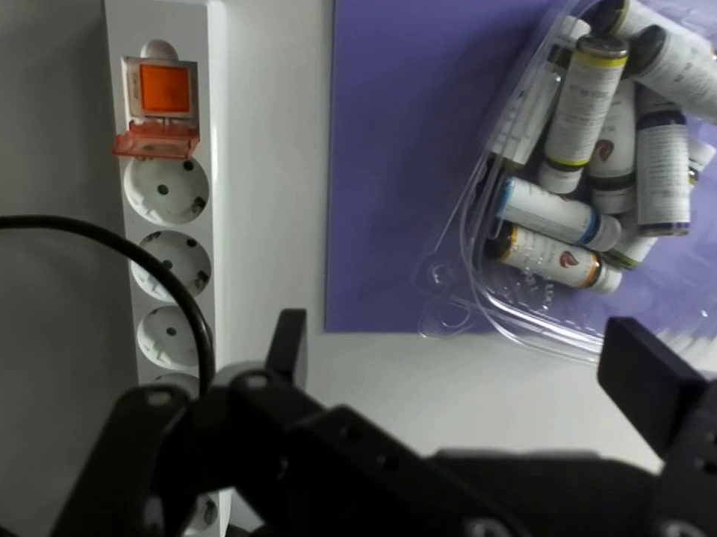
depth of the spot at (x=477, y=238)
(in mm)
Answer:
Estimated at 328 mm.
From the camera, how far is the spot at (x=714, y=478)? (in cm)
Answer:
I'd estimate 8.4 cm.
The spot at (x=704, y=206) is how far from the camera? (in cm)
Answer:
Looks like 33.7 cm.
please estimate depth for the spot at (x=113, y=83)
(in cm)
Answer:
It's 25.1 cm away.
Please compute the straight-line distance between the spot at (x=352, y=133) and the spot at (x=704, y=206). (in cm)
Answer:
About 22.0 cm, straight-line.
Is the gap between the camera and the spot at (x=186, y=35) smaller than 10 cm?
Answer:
no
